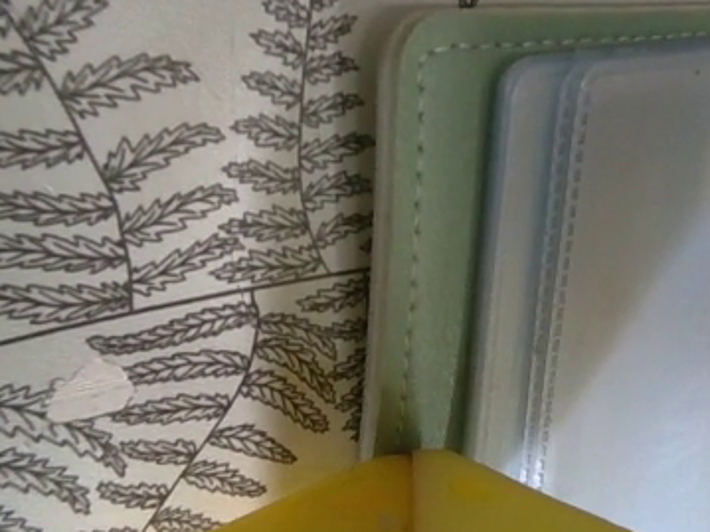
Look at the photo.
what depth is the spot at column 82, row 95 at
about 64 millimeters
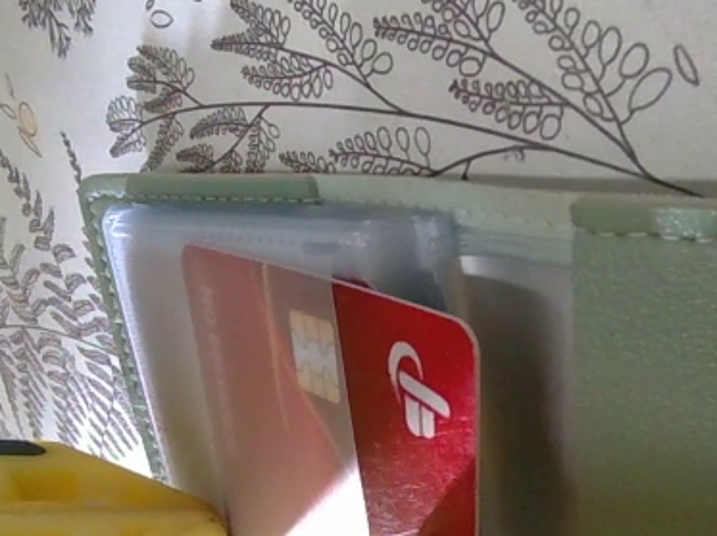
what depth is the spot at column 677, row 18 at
about 65 millimeters
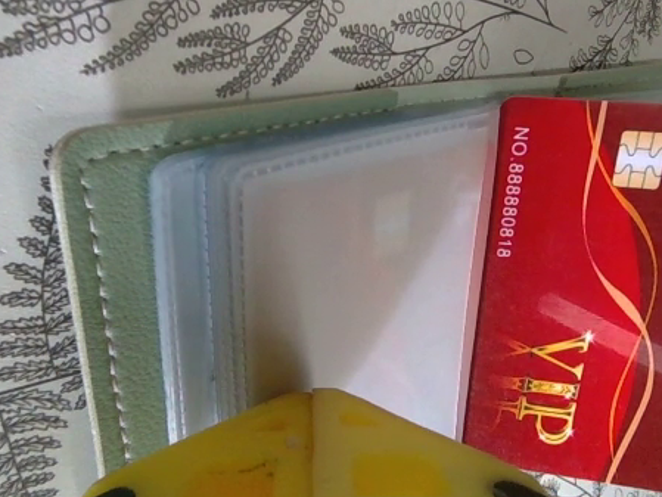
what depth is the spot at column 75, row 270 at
about 73 millimeters
